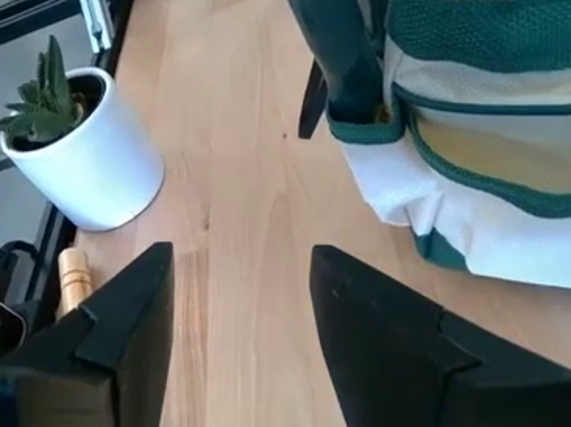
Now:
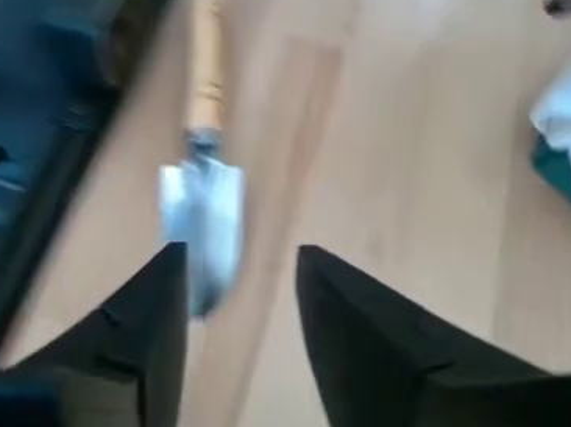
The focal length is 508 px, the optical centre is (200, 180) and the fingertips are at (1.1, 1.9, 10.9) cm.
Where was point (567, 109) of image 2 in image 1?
[397, 199]
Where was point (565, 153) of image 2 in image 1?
[434, 233]
